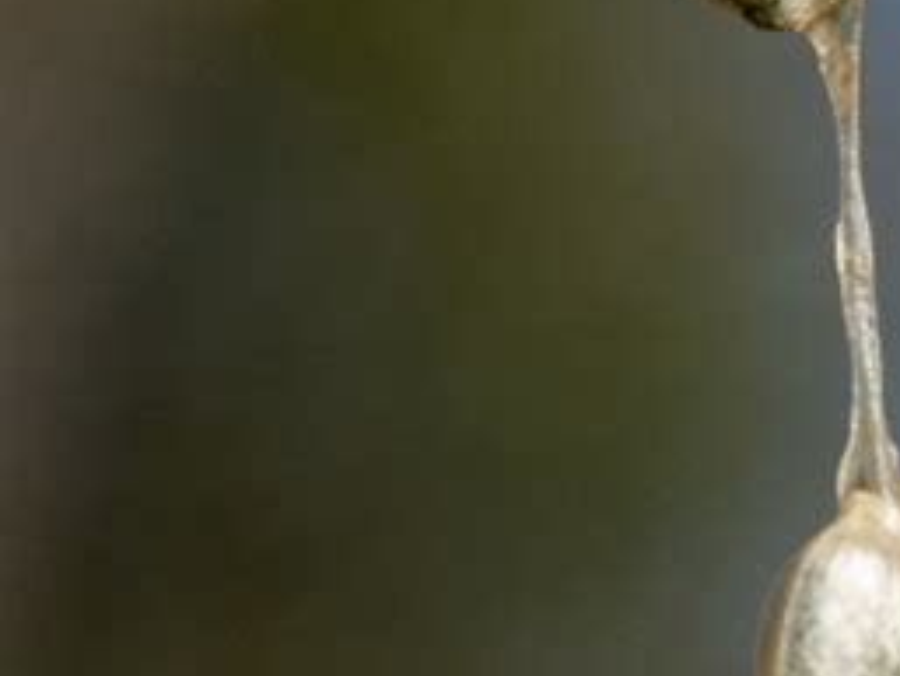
- How long do you think the thin filament at pixel (x=856, y=267) is in cm?
= 1.7
- Camera distance of the thin filament at pixel (x=856, y=267) in cm?
= 18.0
